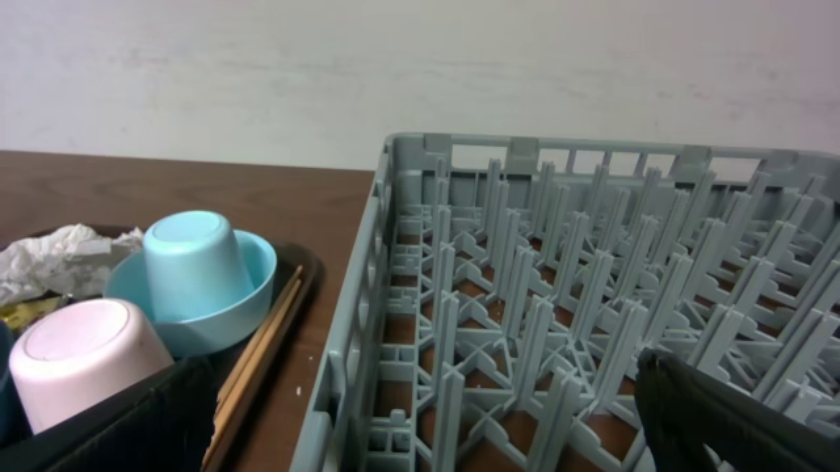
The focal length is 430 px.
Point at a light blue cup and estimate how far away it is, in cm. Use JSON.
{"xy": [200, 279], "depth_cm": 28.1}
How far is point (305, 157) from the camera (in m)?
0.594
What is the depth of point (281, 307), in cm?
32.9
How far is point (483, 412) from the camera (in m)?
0.256
